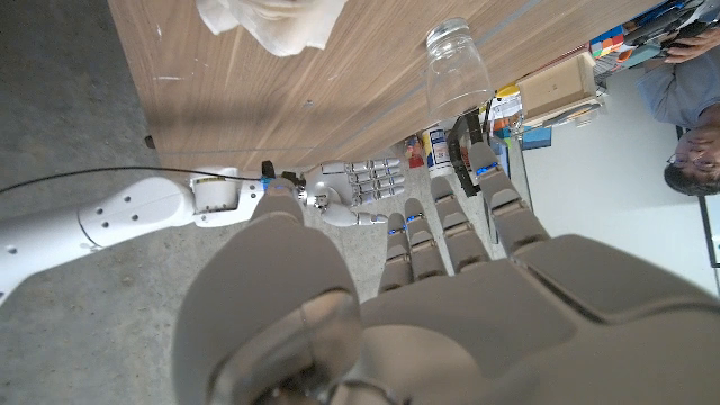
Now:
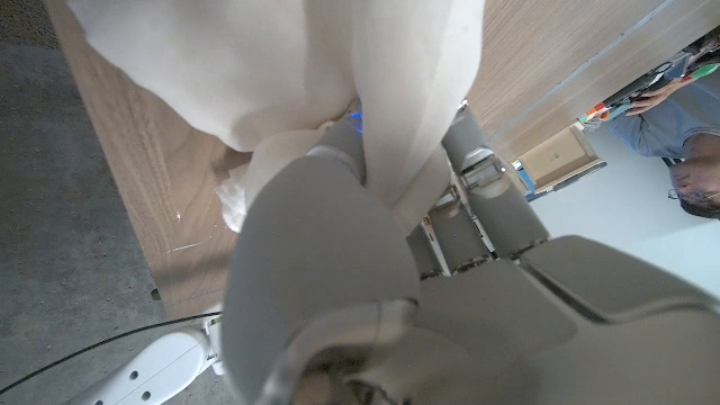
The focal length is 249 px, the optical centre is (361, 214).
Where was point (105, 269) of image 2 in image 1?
[101, 113]
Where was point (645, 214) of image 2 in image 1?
[636, 184]
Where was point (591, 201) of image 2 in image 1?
[591, 163]
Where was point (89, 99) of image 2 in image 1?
out of view
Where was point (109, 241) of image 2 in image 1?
[103, 87]
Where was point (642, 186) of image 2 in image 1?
[647, 156]
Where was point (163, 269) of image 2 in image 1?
[152, 102]
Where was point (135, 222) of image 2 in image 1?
[118, 24]
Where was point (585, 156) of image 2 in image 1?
[580, 92]
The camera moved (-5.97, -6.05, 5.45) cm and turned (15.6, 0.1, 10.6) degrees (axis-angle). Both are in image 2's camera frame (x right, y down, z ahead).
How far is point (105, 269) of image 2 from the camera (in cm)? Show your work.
Match in image 1: (101, 113)
Lens distortion: small, but non-square pixels can throw off triangulation
Estimated depth: about 65.8 cm
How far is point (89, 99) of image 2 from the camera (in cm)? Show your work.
Match in image 1: out of view, so can't triangulate
Estimated depth: about 12.2 cm
